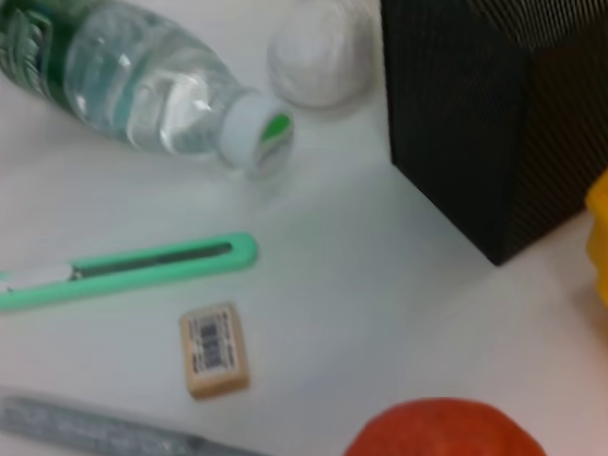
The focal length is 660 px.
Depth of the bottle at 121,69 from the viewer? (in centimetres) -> 28.5 centimeters
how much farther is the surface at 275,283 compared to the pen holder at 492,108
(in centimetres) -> 7.0 centimeters
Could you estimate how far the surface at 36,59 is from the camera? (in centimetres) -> 30.4 centimeters
